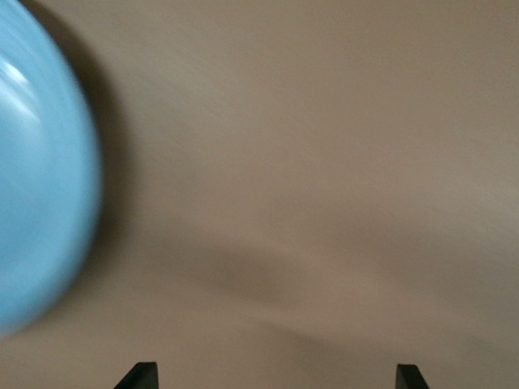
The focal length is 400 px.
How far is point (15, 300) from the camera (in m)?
0.213
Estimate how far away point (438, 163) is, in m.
0.217
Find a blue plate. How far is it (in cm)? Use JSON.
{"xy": [32, 149], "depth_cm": 21.3}
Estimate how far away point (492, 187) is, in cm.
21.9
